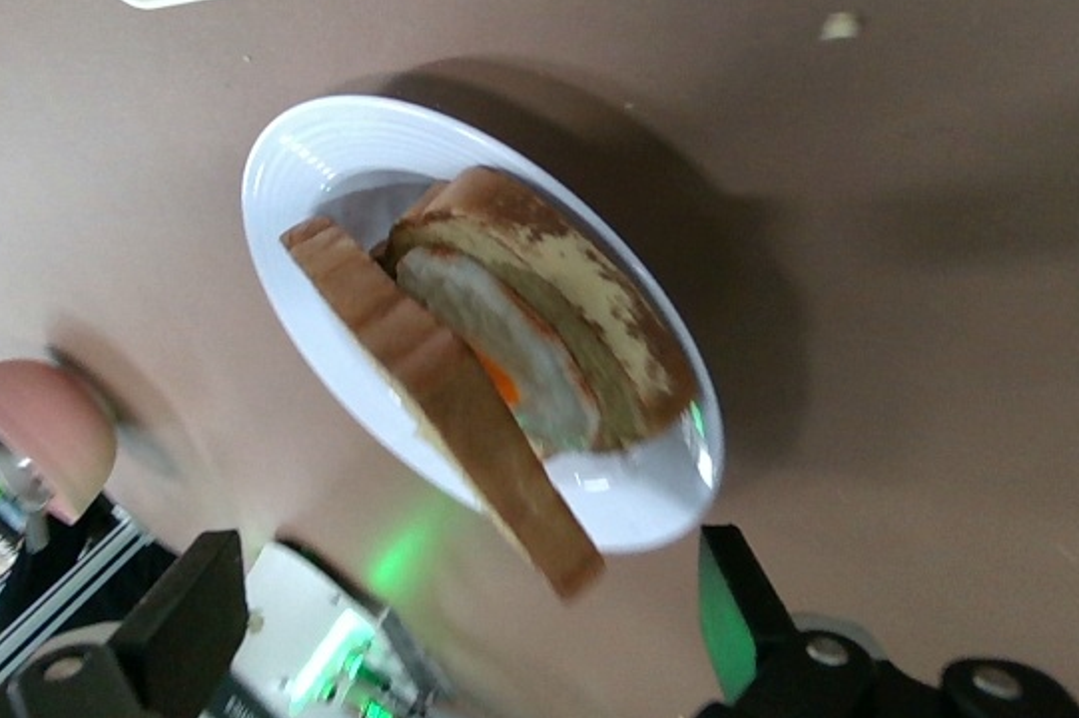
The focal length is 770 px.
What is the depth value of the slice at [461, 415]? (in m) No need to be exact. 0.21 metres.
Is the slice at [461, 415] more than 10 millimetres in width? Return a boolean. True
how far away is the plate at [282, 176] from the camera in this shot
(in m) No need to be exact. 0.30 metres.
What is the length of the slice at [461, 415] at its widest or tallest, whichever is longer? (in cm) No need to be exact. 15 centimetres.
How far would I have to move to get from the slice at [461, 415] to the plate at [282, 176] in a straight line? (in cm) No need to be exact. 14 centimetres.
